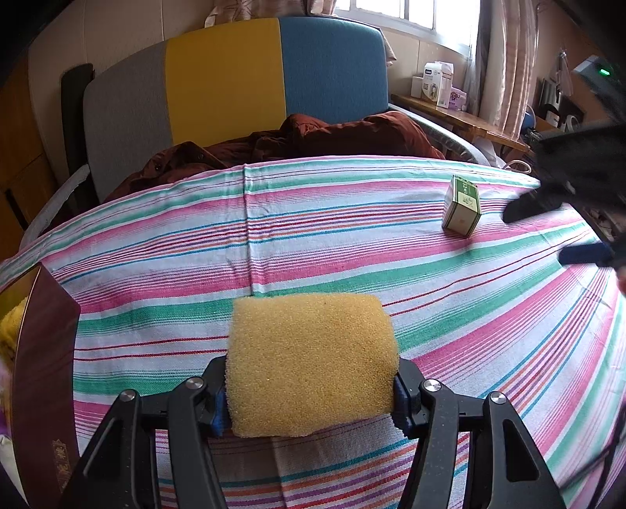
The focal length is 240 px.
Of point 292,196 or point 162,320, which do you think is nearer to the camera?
point 162,320

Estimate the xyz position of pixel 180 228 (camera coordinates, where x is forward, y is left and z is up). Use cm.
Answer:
(18.8, 11.6, 4.0)

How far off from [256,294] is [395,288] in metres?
0.09

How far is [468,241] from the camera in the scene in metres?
0.19

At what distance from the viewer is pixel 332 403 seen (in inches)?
3.00

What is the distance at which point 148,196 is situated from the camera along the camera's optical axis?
235 mm

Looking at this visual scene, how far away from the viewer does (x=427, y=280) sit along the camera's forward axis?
0.517ft

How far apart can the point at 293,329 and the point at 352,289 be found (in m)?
0.07

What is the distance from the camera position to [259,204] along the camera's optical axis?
0.21 meters

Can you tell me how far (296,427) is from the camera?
0.237 ft

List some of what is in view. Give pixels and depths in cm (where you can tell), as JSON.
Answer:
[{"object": "dark red coat", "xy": [313, 135], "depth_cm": 44.0}, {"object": "yellow sponge", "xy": [309, 360], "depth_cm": 8.4}, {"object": "cloth", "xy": [157, 274], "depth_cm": 15.3}, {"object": "dark red box", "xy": [43, 352]}]

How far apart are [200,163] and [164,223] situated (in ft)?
1.08

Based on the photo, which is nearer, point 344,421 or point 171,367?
point 344,421

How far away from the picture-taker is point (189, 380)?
7.6 cm

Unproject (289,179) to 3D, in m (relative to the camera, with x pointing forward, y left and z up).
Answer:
(0.244, 0.024, 0.101)

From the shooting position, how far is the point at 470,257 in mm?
176

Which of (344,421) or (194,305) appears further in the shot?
(194,305)

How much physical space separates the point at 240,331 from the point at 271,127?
2.519ft
